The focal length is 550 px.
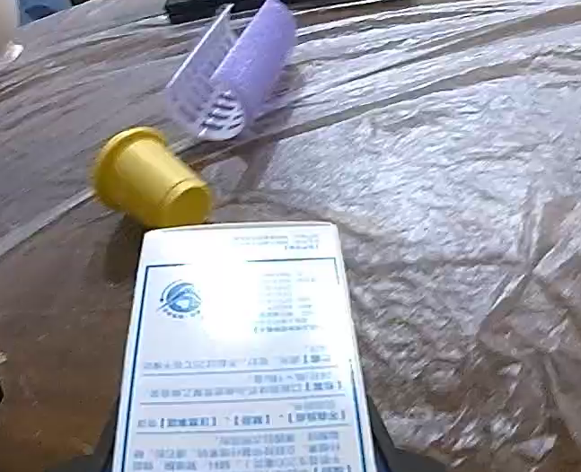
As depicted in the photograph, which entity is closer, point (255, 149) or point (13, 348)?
point (13, 348)

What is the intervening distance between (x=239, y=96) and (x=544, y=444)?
0.551 ft

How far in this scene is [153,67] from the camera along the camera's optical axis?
1.007 feet

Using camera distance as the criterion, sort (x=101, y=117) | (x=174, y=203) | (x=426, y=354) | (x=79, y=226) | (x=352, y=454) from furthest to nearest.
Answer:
1. (x=101, y=117)
2. (x=79, y=226)
3. (x=174, y=203)
4. (x=426, y=354)
5. (x=352, y=454)

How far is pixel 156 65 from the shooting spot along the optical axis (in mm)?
307

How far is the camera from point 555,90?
0.213 meters

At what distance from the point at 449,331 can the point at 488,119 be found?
0.320 feet

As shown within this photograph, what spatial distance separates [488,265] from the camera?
16.9 cm

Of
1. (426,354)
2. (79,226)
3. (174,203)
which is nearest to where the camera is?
(426,354)

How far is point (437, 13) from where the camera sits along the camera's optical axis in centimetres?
27.1

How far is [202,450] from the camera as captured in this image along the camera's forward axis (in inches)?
3.48

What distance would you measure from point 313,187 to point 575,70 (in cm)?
13.4

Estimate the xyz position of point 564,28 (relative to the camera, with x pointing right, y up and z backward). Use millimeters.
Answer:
(138, 106, -240)

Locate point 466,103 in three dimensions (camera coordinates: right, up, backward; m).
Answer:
(0.074, 0.056, -0.220)

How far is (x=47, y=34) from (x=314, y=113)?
29.7 centimetres

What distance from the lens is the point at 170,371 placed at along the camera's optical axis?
0.327 ft

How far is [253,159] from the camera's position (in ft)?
0.753

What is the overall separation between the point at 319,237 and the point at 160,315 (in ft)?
0.131

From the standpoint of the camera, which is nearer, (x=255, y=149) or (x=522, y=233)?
(x=522, y=233)

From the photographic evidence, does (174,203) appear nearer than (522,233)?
No

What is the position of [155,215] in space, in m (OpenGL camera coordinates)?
(-0.049, 0.008, -0.199)

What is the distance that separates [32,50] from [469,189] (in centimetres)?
36.3

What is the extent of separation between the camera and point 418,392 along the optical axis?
0.486 feet
